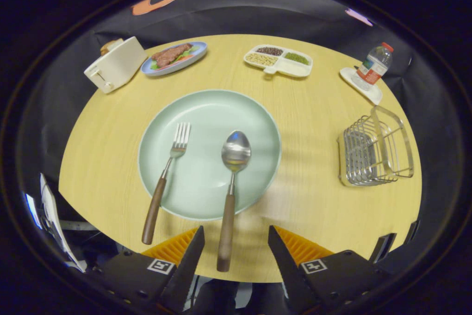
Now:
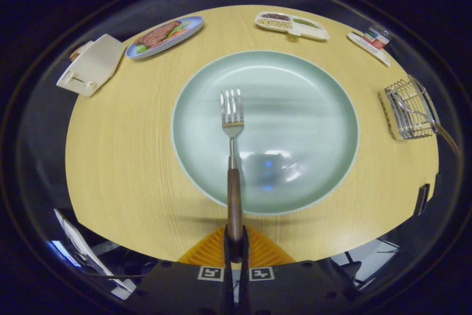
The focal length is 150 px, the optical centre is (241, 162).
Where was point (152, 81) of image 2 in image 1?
[149, 99]
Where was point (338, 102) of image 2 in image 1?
[273, 139]
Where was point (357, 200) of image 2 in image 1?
hidden
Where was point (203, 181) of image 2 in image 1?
[147, 181]
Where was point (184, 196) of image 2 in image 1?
[137, 190]
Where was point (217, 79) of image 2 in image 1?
[185, 111]
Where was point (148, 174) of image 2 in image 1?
[122, 168]
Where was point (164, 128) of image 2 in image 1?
[142, 139]
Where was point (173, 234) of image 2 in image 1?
[123, 216]
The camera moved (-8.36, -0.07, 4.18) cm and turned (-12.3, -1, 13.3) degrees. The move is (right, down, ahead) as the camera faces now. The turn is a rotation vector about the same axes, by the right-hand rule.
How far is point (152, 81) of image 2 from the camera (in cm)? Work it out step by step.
Match in image 1: (149, 99)
Lens distortion: too large to triangulate
Estimated depth ≈ 18.1 cm
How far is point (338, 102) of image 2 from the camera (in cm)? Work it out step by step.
Match in image 1: (273, 139)
Lens distortion: too large to triangulate
Estimated depth ≈ 13.6 cm
